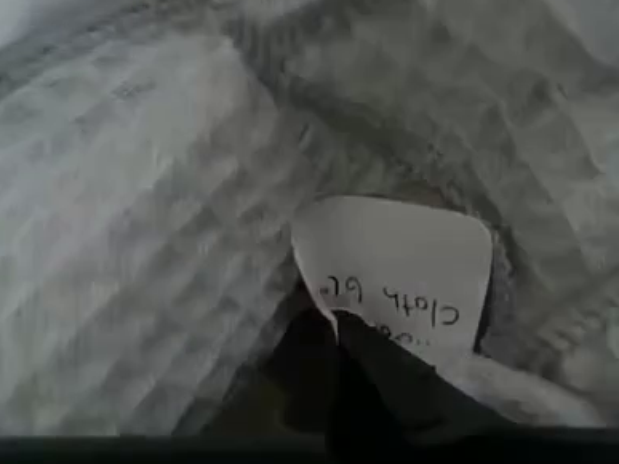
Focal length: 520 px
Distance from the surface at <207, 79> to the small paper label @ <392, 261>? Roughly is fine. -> 0.05 m
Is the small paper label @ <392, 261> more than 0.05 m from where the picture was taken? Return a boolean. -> True
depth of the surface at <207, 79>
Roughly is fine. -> 0.10 m
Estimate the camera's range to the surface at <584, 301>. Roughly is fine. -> 0.11 m
